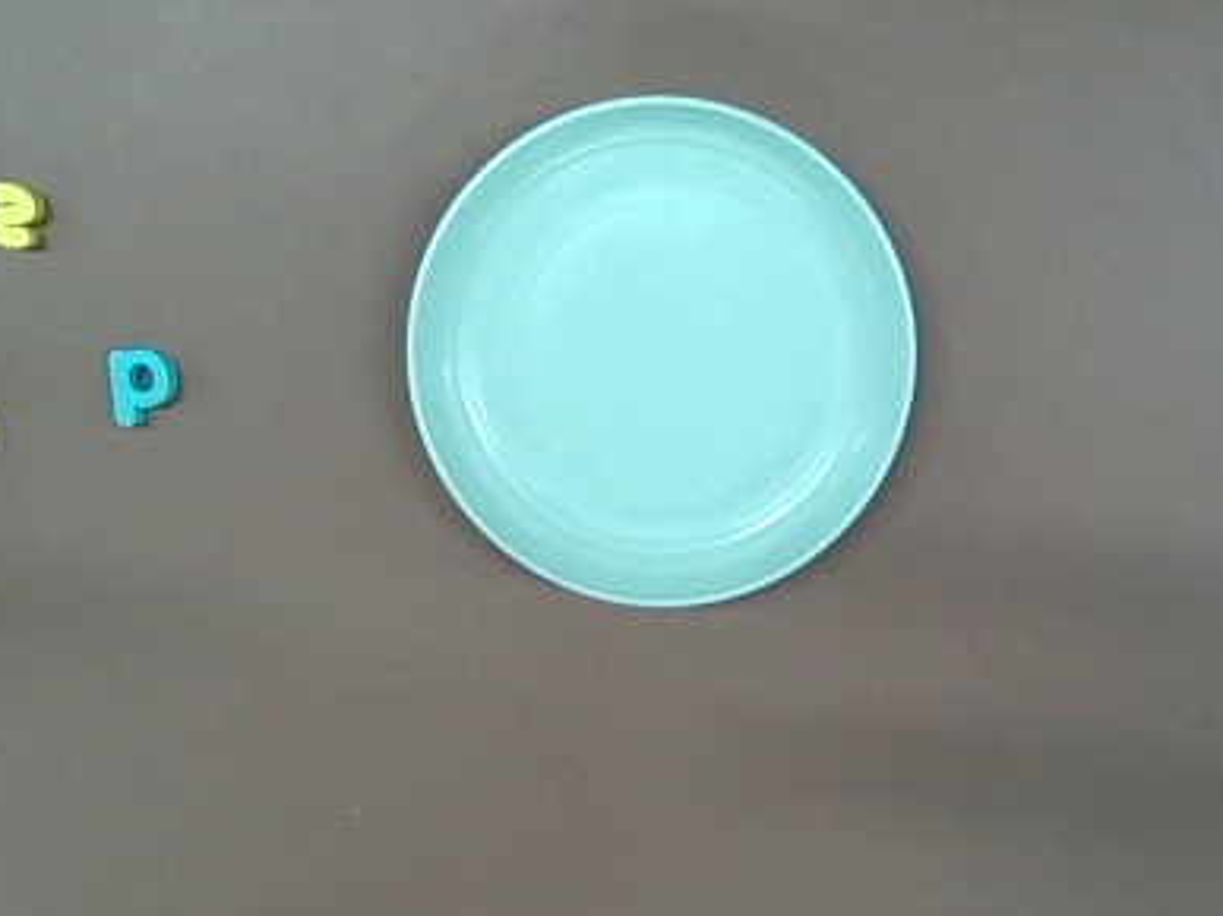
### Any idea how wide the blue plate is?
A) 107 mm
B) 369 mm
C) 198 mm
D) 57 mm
C

